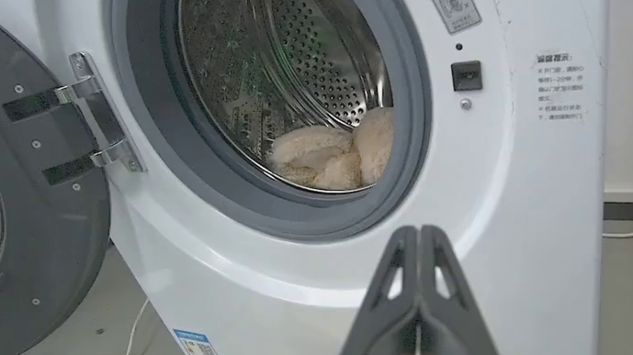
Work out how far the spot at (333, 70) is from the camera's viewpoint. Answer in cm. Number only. 85.8
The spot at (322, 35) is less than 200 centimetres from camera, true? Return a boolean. True
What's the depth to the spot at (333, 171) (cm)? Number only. 61.8
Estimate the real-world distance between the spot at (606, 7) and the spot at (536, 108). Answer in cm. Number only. 7.7
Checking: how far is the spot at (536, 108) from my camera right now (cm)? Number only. 32.7
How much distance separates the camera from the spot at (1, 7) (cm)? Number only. 59.2
